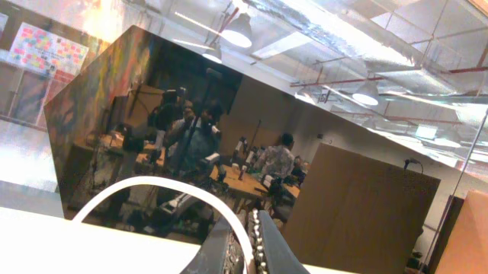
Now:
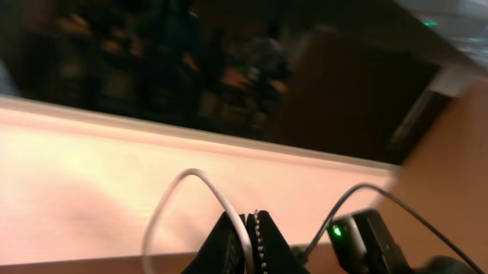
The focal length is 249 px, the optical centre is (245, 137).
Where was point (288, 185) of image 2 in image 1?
out of view
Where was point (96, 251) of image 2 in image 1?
out of view
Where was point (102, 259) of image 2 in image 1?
out of view
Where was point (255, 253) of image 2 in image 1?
on the gripper
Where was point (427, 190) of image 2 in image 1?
out of view
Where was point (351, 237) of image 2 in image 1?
out of view
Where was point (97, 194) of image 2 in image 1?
out of view
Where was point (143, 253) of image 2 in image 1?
out of view
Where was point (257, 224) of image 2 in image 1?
on the gripper
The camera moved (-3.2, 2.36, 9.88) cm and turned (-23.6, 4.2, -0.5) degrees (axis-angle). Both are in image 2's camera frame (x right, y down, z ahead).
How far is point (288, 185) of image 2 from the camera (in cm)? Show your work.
Match in image 1: out of view, so can't triangulate
Estimated depth ~ 73.4 cm
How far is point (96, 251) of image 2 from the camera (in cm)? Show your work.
Match in image 1: out of view, so can't triangulate
Estimated depth ~ 60.6 cm
